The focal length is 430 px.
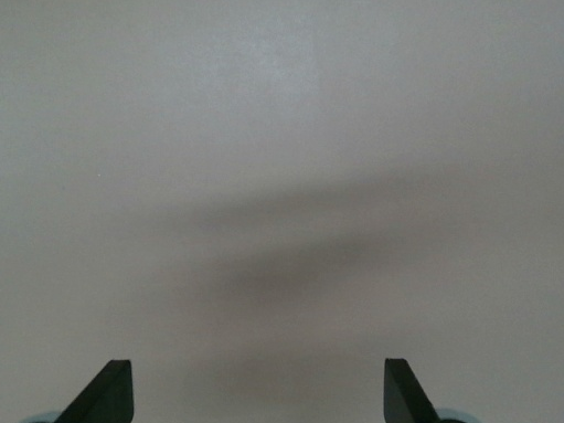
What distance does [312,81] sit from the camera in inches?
18.68

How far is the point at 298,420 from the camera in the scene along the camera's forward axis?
57.0 centimetres

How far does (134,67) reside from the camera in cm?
47.3

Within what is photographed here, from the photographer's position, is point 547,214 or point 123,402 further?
point 547,214

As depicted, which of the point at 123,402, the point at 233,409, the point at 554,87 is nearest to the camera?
the point at 123,402

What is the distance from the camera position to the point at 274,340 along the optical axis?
545mm

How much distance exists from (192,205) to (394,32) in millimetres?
300

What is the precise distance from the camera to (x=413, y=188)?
50.0 cm

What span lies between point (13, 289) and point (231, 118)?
0.346 m

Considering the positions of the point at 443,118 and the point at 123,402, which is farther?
the point at 443,118

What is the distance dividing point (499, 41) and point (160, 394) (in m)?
0.594

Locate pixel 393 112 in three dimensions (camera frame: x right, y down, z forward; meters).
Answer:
(0.126, -0.113, 0.481)

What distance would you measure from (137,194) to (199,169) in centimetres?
8.0

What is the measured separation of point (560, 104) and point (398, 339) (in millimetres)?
337

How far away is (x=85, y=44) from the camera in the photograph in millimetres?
468

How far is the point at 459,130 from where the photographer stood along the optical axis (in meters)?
0.485

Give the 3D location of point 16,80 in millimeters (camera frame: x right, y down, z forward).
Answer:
(-299, -148, 477)

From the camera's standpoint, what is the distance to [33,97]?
0.481 metres

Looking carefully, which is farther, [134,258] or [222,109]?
[134,258]

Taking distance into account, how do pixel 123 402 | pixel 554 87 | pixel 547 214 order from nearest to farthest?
pixel 123 402 < pixel 554 87 < pixel 547 214

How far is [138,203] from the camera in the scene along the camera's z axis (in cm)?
50.7

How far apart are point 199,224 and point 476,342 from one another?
0.380 m

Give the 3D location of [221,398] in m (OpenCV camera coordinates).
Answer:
(-0.080, 0.245, 0.563)
